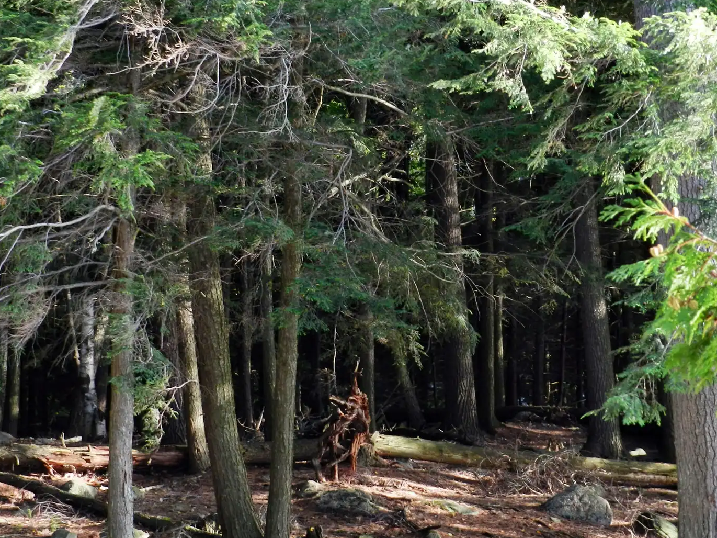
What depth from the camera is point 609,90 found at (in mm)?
7750

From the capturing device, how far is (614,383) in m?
16.0

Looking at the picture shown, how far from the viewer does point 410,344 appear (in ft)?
40.3

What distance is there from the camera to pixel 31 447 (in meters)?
12.9

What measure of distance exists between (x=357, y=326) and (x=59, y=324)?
6.22 meters

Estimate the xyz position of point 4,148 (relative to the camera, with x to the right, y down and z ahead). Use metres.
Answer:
(-2.68, -0.91, 6.27)

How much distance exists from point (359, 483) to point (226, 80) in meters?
7.55

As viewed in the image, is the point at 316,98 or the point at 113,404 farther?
the point at 316,98

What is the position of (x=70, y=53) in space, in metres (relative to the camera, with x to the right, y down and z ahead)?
(-2.61, -1.95, 7.49)

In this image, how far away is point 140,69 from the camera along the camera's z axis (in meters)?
8.01

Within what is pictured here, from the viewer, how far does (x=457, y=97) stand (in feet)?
38.8

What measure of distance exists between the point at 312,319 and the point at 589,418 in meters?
9.41

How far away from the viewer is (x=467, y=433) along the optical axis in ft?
53.4

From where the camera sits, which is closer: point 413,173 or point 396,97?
point 396,97

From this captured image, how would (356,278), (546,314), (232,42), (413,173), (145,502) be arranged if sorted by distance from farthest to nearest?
(546,314)
(413,173)
(145,502)
(356,278)
(232,42)

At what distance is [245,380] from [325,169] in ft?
33.6

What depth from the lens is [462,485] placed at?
552 inches

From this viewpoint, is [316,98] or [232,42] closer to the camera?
[232,42]

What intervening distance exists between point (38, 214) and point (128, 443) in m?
2.72

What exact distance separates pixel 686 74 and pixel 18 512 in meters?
9.57

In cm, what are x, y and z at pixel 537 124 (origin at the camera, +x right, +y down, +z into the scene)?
(211, -170, 986)

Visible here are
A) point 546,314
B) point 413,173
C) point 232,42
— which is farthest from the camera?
point 546,314

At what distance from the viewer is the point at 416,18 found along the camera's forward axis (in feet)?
29.6
